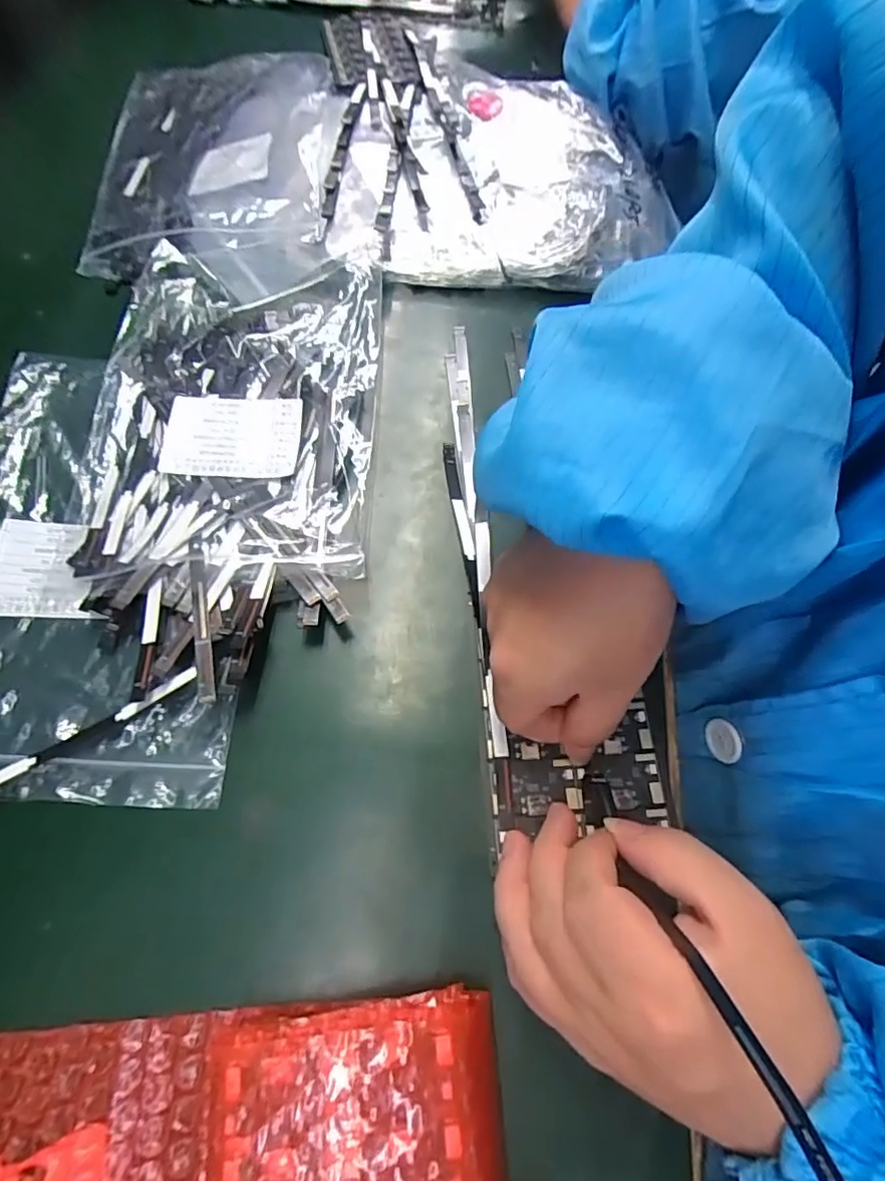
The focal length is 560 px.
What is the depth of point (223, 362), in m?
0.302
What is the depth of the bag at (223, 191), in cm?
39.0
